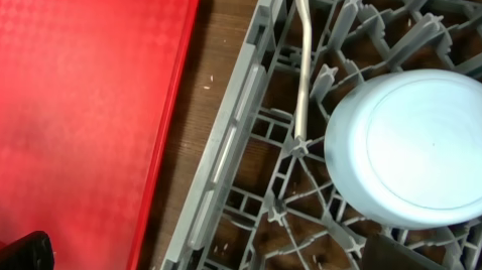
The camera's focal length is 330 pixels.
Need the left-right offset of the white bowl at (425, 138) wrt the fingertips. right 13.5 centimeters
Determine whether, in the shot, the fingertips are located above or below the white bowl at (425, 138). below
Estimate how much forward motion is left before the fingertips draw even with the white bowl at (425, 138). about 11.1 centimeters
